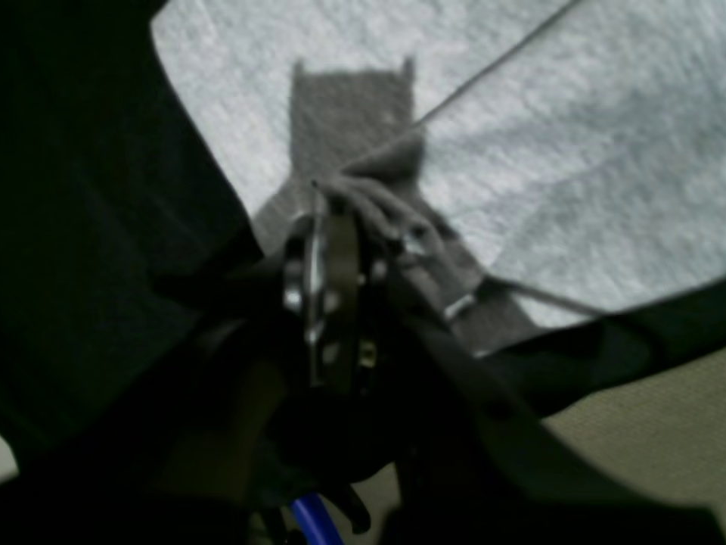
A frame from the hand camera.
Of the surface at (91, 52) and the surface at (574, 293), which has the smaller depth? The surface at (574, 293)
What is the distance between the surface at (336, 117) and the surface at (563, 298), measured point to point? 0.103 m
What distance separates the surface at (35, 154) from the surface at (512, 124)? 0.224 m
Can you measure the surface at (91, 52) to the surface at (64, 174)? 0.062 m
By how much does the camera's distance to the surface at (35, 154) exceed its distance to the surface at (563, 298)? 0.049 m
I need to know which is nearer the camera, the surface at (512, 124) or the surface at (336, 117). The surface at (512, 124)
